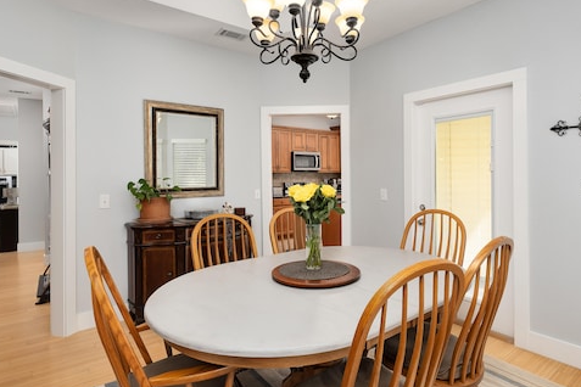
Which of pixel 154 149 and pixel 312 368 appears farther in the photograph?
pixel 154 149

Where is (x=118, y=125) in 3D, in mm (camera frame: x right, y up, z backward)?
(-1490, 596, -3186)

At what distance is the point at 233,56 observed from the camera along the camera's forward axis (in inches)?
148

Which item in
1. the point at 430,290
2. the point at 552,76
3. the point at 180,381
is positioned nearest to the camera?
the point at 180,381

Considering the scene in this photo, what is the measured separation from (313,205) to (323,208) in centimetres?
5

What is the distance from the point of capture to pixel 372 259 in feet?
6.99

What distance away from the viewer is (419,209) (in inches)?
130

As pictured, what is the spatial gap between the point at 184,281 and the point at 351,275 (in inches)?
31.7

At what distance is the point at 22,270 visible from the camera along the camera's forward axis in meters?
5.00

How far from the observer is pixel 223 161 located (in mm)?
3722

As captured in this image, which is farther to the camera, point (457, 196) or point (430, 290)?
point (457, 196)

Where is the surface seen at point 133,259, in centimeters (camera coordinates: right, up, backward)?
(-132, -55, -314)

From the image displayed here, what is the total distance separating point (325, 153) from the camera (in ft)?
24.0

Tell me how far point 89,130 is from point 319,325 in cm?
270

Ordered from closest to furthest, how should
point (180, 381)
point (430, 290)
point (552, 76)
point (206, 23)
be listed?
point (180, 381), point (430, 290), point (552, 76), point (206, 23)

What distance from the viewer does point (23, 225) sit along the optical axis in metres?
6.23

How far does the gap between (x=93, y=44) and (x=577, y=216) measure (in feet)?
12.7

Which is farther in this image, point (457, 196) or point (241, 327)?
point (457, 196)

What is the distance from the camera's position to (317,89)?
12.8 feet

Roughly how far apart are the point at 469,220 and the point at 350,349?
2352 millimetres

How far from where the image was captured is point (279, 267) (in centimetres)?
196

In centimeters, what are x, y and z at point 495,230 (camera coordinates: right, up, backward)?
(162, -29, -279)

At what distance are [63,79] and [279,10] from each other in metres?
1.98
